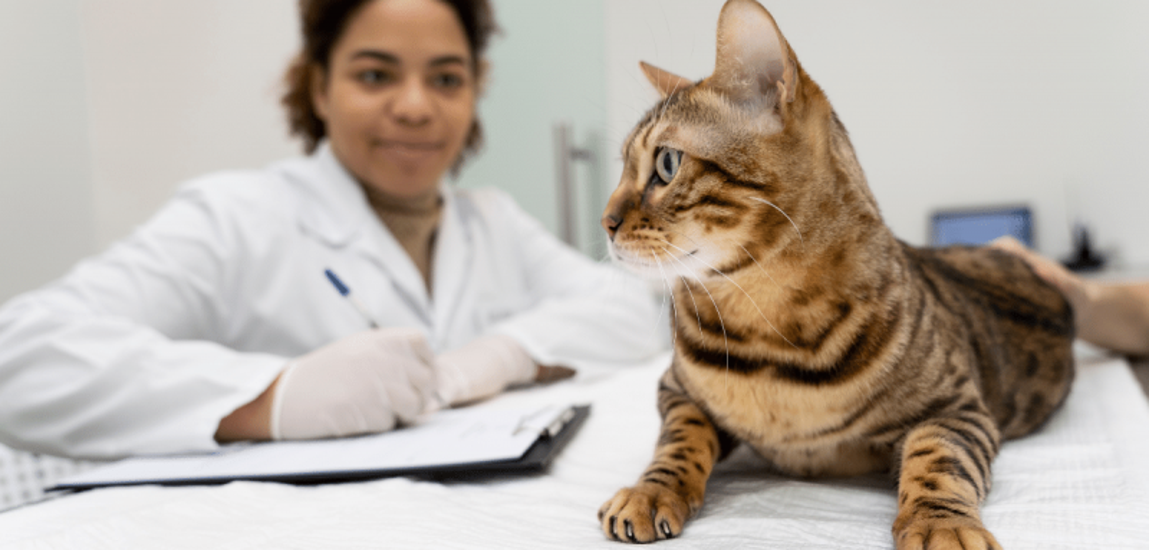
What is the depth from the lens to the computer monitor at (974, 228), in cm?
81.3
